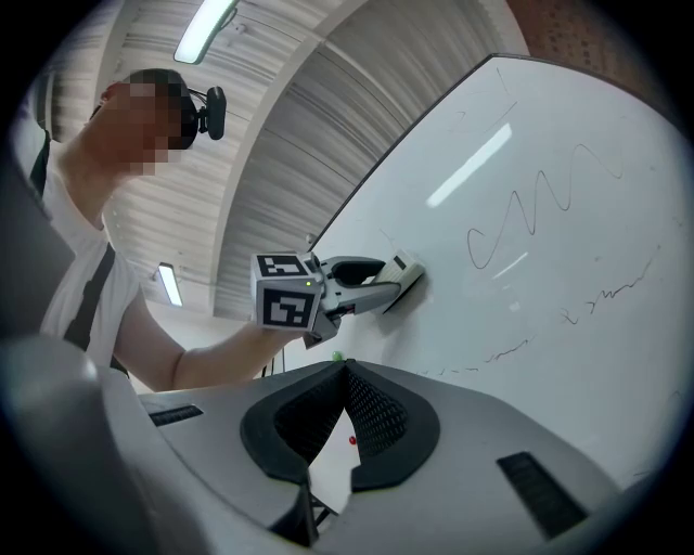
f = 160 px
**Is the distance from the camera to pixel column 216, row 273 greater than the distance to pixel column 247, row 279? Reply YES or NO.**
NO.

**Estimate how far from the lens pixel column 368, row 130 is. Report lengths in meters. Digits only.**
1.25

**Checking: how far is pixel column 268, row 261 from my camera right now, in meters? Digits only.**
0.17

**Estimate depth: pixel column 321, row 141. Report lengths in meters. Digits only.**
1.27

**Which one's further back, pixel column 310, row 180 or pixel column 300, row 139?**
pixel column 310, row 180

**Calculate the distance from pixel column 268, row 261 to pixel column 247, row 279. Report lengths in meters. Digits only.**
2.97

